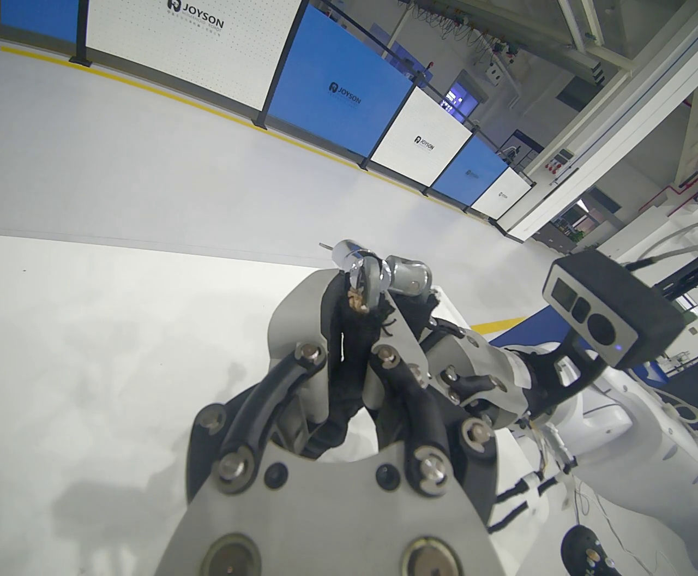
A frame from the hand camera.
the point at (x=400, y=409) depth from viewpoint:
8cm.
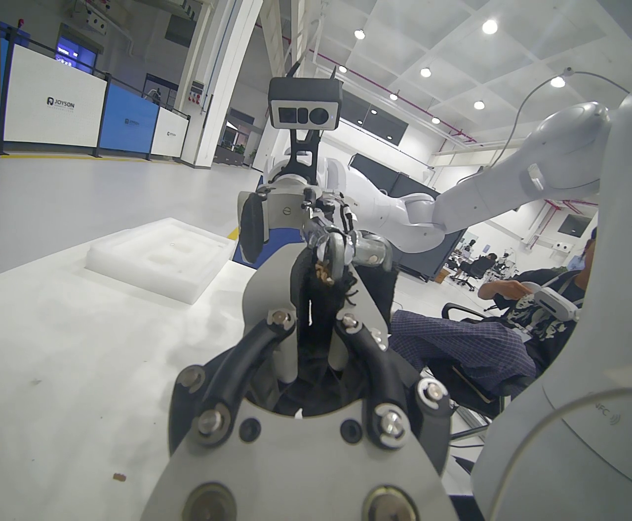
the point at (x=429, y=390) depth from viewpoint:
7cm.
